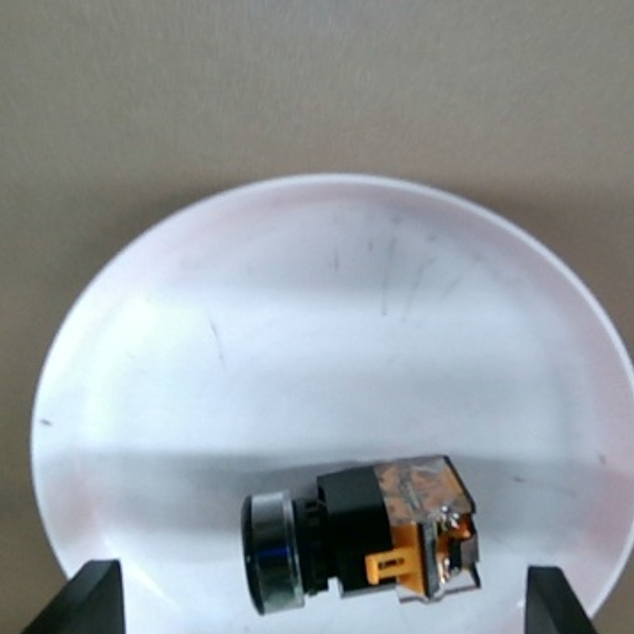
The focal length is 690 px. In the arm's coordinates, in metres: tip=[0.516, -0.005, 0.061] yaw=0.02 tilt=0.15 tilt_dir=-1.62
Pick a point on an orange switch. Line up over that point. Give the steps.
Orange switch: at (363, 544)
Going straight down, the gripper lands at: (338, 509)
Error right in the picture ~ 0.007 m
Error up in the picture ~ -0.008 m
Picture right, in the arm's axes = (cos(yaw), sin(yaw)) = (cos(0.02), sin(0.02)) = (1.000, 0.020)
Picture up, in the arm's axes = (-sin(yaw), cos(yaw)) = (-0.020, 1.000)
Move = error right * picture right + error up * picture up = 0.007 * (1.000, 0.020) + (-0.008) * (-0.020, 1.000) = (0.007, -0.008) m
Target = tip + move = (0.516, -0.005) + (0.007, -0.008) = (0.523, -0.013) m
Length of the move = sqrt(0.007**2 + (-0.008)**2) = 0.011 m
Lined up before the move (within 0.02 m)? 0.011 < 0.02, so yes
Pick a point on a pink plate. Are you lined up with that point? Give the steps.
Pink plate: at (339, 330)
Going straight down, the gripper lands at: (338, 509)
Error right in the picture ~ 0.000 m
Error up in the picture ~ 0.046 m
Picture right, in the arm's axes = (cos(yaw), sin(yaw)) = (cos(0.02), sin(0.02)) = (1.000, 0.020)
Picture up, in the arm's axes = (-sin(yaw), cos(yaw)) = (-0.020, 1.000)
Move = error right * picture right + error up * picture up = 0.000 * (1.000, 0.020) + 0.046 * (-0.020, 1.000) = (-0.001, 0.046) m
Target = tip + move = (0.516, -0.005) + (-0.001, 0.046) = (0.515, 0.041) m
Length of the move = sqrt((-0.001)**2 + 0.046**2) = 0.046 m
Lined up (within 0.02 m)? 0.046 >= 0.02, so no
